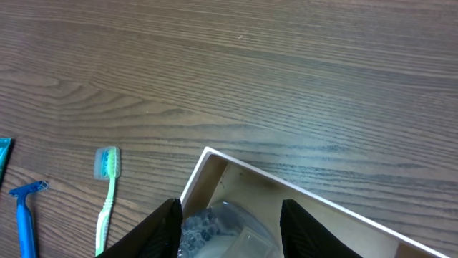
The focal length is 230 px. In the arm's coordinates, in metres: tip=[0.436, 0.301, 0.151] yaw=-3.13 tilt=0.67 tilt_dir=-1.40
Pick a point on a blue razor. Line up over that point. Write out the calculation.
Blue razor: at (19, 193)
Going straight down, the gripper lands at: (244, 194)
Offset right in the image: about -0.264 m
Offset up in the image: about -0.003 m
Image right, in the arm's axes = (cos(yaw), sin(yaw)) = (cos(-3.13), sin(-3.13)) = (-1.000, -0.012)
Image up, in the arm's axes = (-sin(yaw), cos(yaw)) = (0.012, -1.000)
Move = offset right * image right + offset up * image up = -0.264 * (-1.000, -0.012) + (-0.003) * (0.012, -1.000) = (0.264, 0.006) m
Target = tip + move = (0.436, 0.301) + (0.264, 0.006) = (0.700, 0.307) m
Length of the move = sqrt(0.264^2 + 0.006^2) = 0.264 m
Already lined up (within 0.02 m)? 0.264 >= 0.02, so no
